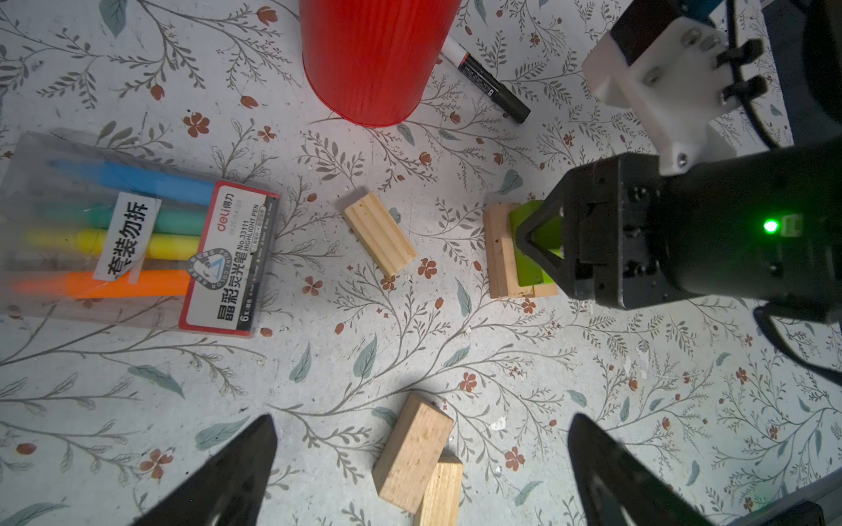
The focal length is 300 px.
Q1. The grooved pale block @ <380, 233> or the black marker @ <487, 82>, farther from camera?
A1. the black marker

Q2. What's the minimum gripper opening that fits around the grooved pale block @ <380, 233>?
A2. around 3.2 cm

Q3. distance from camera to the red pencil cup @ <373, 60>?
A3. around 19.0 cm

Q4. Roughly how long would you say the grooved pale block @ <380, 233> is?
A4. around 6.1 cm

